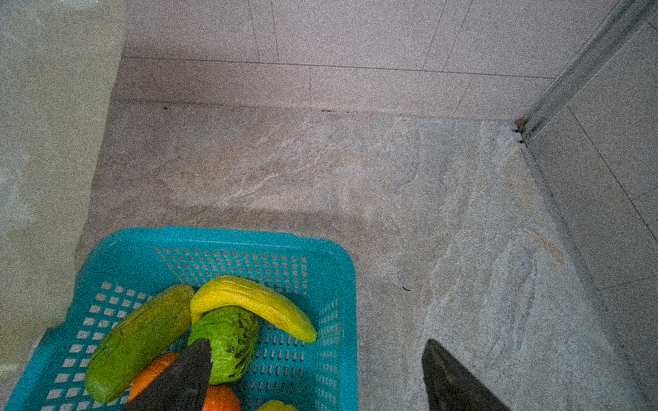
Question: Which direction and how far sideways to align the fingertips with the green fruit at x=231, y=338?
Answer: 8.3 cm to the left

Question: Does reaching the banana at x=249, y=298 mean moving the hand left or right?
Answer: Left

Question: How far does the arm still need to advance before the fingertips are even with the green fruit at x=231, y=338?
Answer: 8.9 cm

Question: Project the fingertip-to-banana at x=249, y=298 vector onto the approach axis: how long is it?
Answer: 12.5 cm

